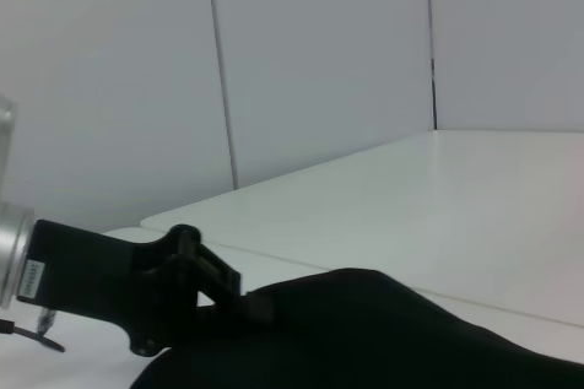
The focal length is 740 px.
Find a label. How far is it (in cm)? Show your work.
Position in the image: (32, 275)
Edges: (26, 297), (36, 261)
Apparent size = √((36 − 26)² + (297 − 261)²) = 37 px
Real size ≈ 2.0 cm
Depth = focal length × real size ÷ apparent size = 740 × 2.0 ÷ 37 = 40.0 cm
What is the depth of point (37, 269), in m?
0.397
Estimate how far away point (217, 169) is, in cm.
98.7
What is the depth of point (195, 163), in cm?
96.6
